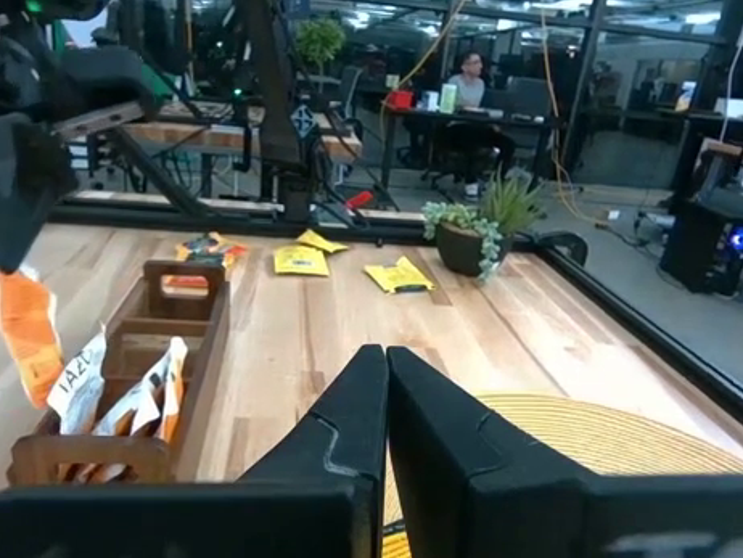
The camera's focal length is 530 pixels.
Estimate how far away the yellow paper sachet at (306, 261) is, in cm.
65.7
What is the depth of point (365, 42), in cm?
417.0
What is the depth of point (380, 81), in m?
4.24
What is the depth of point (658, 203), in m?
4.43
